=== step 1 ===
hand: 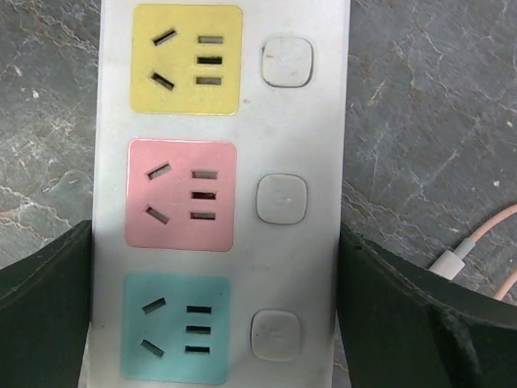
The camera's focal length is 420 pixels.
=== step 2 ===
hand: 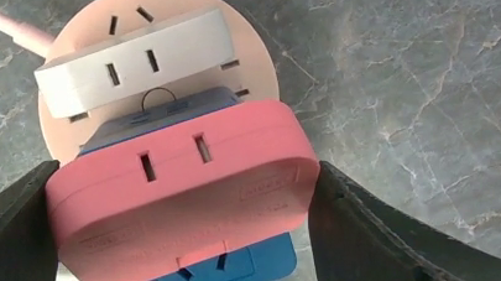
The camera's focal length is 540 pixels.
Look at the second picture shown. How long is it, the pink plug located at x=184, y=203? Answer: Measured end to end, the pink plug located at x=184, y=203 is approximately 6.3 cm.
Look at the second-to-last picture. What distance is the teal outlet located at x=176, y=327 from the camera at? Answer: The teal outlet located at x=176, y=327 is at a depth of 13.0 cm.
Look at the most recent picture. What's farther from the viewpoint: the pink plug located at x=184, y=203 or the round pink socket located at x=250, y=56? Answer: Of the pair the pink plug located at x=184, y=203 and the round pink socket located at x=250, y=56, the one farther out is the round pink socket.
